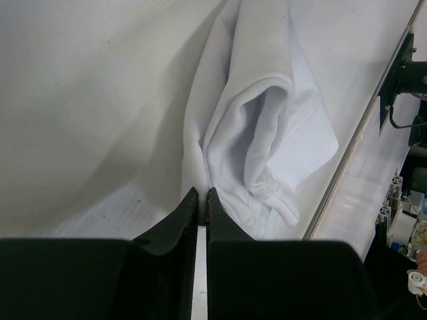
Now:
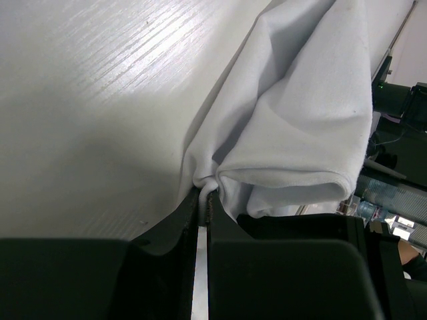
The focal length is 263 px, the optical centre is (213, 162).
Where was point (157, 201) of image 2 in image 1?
[144, 183]
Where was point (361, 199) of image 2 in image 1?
[425, 195]
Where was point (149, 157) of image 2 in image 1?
[128, 145]
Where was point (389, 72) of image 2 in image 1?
[414, 50]
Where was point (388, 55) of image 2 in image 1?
[409, 33]
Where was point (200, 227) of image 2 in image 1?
on the gripper
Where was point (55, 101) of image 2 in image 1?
[42, 105]
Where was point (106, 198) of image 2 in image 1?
[95, 179]
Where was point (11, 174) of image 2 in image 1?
[18, 158]
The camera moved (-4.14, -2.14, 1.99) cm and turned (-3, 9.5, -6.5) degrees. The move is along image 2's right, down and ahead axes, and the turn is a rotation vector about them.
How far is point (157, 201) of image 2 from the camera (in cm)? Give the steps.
Match in image 1: (144, 183)
Lens distortion: small
With the camera's turn undone = (144, 183) rotated by (3, -9.5, 6.5) degrees = (94, 159)
Parallax in x = 94 - 157 = -63 px
Pixels from centre = 94 - 213 = -119 px
Depth = (focal length * move right - pixels from centre * move ahead) / parallax = (263 * (-4.14) - (-119) * 1.99) / (-63) = (-1088.82 - (-236.81)) / (-63) = -852.01 / (-63) = 13.5 cm
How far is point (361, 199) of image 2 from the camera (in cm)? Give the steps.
Match in image 1: (425, 195)
Lens distortion: small
With the camera's turn undone = (425, 195) rotated by (3, -9.5, 6.5) degrees = (356, 197)
Parallax in x = 356 - 361 = -5 px, too small to triangulate
Depth by eye: about 366.6 cm
